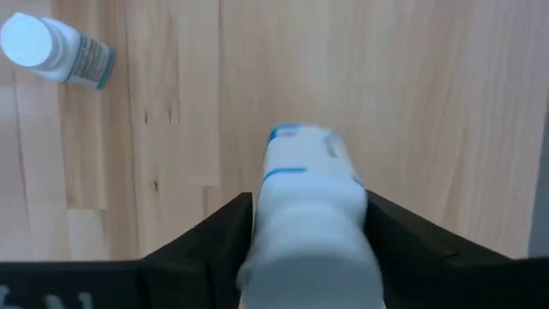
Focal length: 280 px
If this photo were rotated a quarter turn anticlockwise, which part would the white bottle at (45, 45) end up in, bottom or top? bottom
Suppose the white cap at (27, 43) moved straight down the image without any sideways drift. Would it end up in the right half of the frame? no
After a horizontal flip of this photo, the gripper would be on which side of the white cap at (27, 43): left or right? left
